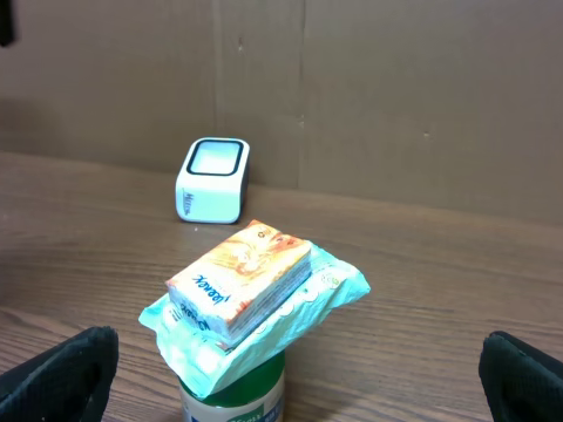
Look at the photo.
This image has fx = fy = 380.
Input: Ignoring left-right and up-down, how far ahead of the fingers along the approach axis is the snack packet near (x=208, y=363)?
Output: 0.072 meters along the approach axis.
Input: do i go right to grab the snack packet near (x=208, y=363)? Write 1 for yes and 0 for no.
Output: 0
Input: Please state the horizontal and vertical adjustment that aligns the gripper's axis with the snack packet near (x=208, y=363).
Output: It's 0.047 meters left and 0.082 meters down.
